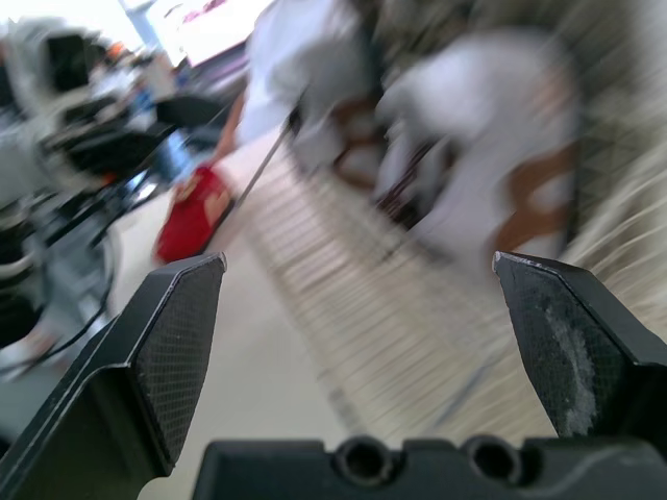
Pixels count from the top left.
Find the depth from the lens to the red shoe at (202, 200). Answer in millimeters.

Approximately 534 mm.

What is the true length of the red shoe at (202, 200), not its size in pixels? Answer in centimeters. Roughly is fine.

14 cm end to end.

